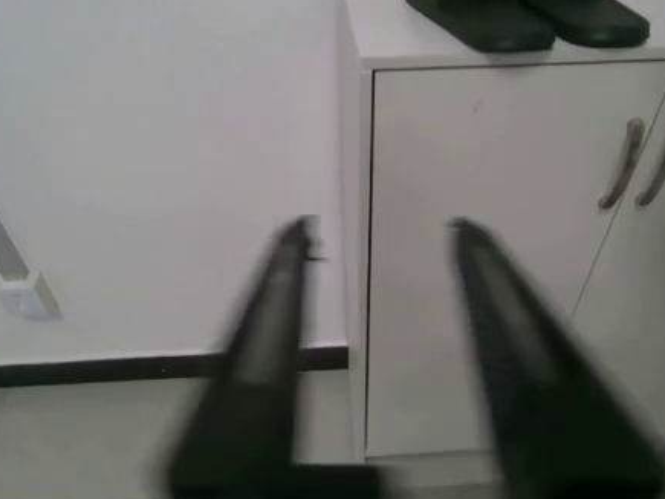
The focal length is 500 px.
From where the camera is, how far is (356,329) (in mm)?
611

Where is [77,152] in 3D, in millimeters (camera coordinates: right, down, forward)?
(-397, -151, 773)

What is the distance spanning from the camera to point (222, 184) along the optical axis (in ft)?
2.708

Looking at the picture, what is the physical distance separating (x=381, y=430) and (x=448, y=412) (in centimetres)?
11.1

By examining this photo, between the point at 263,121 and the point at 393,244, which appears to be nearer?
the point at 393,244

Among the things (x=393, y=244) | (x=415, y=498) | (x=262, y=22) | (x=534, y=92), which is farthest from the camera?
(x=415, y=498)

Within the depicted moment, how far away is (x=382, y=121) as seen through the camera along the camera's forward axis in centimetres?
43.1

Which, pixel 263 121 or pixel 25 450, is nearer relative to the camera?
pixel 263 121

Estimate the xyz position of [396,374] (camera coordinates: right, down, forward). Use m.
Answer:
(0.088, 0.172, 0.686)

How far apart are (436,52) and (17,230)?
786 mm

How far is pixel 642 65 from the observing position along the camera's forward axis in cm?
42.2

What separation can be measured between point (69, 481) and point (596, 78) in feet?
3.618

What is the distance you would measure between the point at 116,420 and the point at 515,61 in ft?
3.360

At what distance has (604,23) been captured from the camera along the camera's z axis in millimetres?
406

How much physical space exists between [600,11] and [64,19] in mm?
641

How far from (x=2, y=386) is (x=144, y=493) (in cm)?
43.1

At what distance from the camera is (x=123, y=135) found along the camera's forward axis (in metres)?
0.762

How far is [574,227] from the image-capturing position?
21.08 inches

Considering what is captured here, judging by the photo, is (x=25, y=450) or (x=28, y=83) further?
(x=25, y=450)

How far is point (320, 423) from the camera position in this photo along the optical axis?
104.5 cm

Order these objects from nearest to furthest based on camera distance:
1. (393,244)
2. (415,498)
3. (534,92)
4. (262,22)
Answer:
(534,92), (393,244), (262,22), (415,498)

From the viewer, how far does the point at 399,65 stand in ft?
1.317

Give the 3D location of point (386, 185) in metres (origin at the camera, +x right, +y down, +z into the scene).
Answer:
(0.050, -0.061, 0.476)
